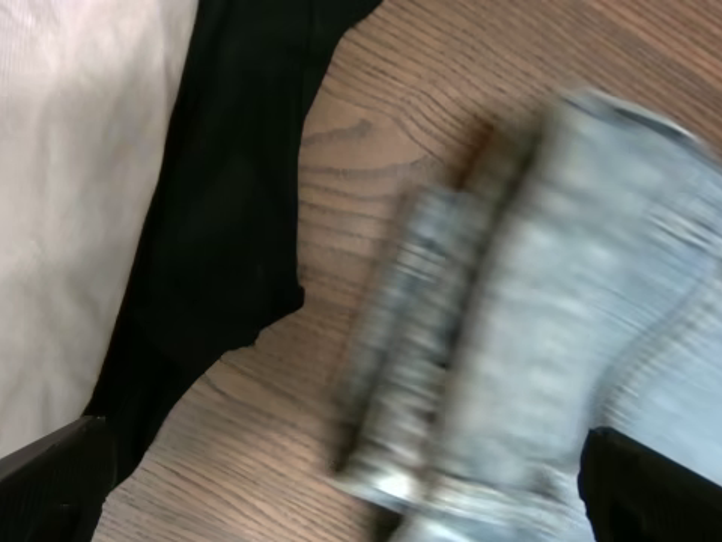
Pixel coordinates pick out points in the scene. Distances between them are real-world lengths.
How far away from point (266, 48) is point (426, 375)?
153mm

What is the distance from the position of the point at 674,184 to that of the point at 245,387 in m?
0.216

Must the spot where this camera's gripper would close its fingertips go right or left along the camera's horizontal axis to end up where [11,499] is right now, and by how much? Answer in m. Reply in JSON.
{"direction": "left", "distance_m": 0.046}

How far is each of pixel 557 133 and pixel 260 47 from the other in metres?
0.131

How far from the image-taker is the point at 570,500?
9.32 inches

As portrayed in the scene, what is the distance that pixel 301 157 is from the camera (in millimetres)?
208

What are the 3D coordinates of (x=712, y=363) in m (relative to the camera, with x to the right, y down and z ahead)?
(0.169, 0.045, 0.237)

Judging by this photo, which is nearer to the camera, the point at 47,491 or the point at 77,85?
the point at 47,491

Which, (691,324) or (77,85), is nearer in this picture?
(77,85)

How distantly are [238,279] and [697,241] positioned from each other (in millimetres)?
209

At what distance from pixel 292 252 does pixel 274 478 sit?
105mm

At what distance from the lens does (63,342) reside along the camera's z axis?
16.8 centimetres

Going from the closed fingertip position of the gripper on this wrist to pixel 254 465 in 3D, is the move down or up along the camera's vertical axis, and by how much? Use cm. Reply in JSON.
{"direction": "down", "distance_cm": 5.5}

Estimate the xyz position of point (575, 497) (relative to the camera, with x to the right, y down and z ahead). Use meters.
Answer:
(0.104, 0.110, 0.237)

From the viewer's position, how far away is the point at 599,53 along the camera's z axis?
0.707 feet

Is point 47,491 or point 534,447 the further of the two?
point 534,447

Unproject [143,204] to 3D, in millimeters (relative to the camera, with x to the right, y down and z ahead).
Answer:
(-77, -24, 170)

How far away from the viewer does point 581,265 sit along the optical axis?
22.5 cm

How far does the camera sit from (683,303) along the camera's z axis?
232mm

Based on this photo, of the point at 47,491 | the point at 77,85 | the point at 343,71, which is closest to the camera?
the point at 47,491

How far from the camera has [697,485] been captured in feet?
0.229

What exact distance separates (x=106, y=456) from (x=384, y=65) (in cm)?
17.8

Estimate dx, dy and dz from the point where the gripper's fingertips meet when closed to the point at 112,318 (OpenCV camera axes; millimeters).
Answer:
(-89, -17, 82)

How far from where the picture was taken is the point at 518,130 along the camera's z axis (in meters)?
0.216

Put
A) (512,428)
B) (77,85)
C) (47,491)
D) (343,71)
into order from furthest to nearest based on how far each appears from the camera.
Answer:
1. (512,428)
2. (343,71)
3. (77,85)
4. (47,491)

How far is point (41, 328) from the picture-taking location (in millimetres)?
162

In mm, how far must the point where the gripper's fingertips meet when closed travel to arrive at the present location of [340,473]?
144
